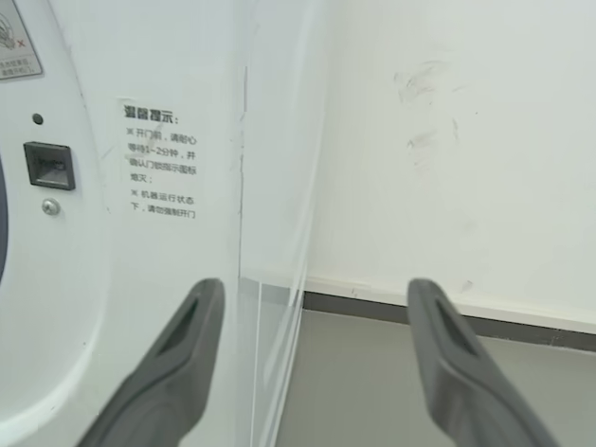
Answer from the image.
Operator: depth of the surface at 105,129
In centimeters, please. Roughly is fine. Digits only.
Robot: 20
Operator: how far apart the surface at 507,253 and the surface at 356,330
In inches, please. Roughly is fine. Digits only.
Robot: 13
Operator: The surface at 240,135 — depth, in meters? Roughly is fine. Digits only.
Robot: 0.20
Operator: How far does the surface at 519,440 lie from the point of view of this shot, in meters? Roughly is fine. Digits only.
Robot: 0.07
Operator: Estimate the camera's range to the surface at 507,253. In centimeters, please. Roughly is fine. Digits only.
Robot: 85
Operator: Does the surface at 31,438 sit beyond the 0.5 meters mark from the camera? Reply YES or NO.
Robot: NO
